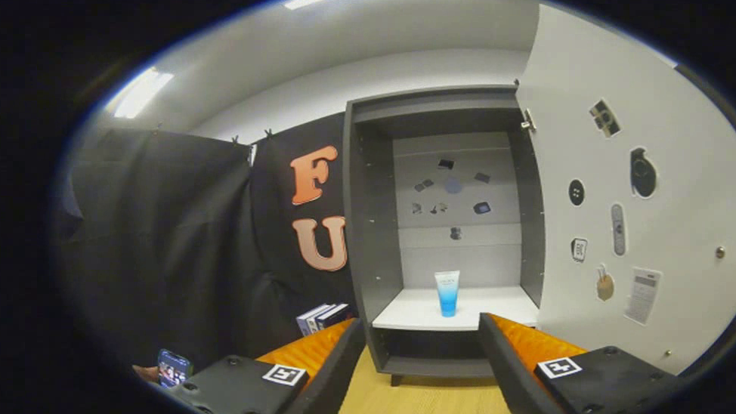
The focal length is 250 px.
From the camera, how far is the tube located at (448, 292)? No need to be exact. 52 centimeters
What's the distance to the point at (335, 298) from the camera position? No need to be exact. 106 centimeters
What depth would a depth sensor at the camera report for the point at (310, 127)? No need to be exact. 129 centimeters
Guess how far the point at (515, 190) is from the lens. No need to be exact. 68 centimeters
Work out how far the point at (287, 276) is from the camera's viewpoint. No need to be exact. 118 centimeters
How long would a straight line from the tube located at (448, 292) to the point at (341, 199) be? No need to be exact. 69 centimeters
